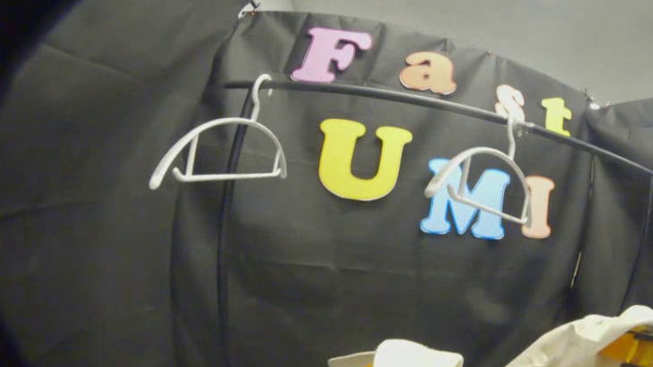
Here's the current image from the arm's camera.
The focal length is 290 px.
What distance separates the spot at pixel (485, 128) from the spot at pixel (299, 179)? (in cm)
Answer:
About 76.9 cm, straight-line.
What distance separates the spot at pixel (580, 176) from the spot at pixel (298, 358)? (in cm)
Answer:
About 160.7 cm, straight-line.
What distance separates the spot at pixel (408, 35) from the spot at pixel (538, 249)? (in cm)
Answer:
About 126.7 cm, straight-line.
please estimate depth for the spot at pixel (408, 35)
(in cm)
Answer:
The depth is 109.5 cm.
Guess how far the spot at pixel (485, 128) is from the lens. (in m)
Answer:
It's 1.002 m away.
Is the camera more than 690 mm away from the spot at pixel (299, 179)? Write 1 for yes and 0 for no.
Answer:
1
